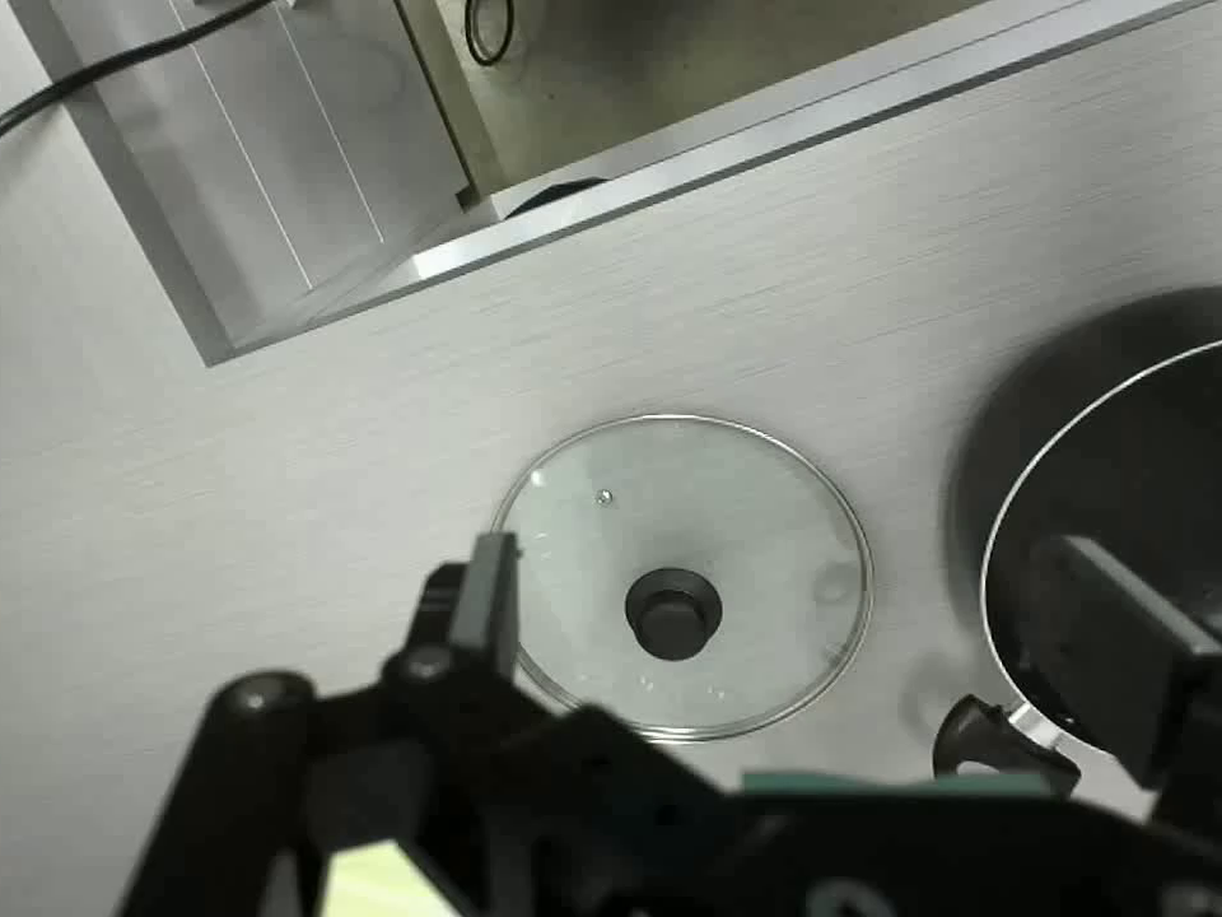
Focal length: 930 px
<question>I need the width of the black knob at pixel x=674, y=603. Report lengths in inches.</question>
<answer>2.1in</answer>
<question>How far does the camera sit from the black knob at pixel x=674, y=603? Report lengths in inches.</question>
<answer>21.7in</answer>
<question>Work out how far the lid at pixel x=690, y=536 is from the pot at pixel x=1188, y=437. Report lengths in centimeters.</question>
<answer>28.5cm</answer>
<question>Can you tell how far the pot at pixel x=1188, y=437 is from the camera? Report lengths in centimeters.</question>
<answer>51.4cm</answer>
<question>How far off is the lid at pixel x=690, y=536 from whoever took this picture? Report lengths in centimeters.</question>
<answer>60.1cm</answer>
